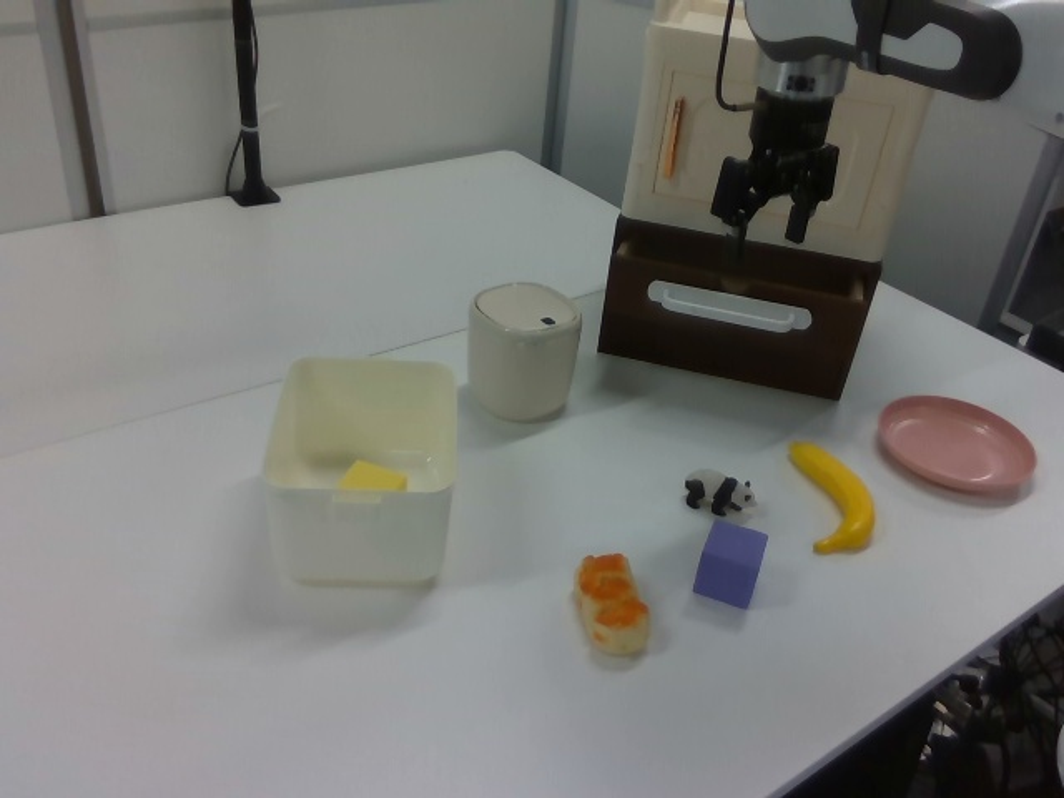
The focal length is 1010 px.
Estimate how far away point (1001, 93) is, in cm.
70.0
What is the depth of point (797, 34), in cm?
80.7
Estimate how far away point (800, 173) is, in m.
1.026
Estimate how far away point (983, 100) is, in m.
0.713
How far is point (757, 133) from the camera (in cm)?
100.1
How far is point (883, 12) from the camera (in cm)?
74.1
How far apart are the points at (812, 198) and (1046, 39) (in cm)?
39.9
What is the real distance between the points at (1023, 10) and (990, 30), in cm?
2.4
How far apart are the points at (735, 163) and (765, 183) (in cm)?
4.4
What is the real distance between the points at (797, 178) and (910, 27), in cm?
31.3
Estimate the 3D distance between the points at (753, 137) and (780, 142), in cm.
3.1
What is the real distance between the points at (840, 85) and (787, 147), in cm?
7.3
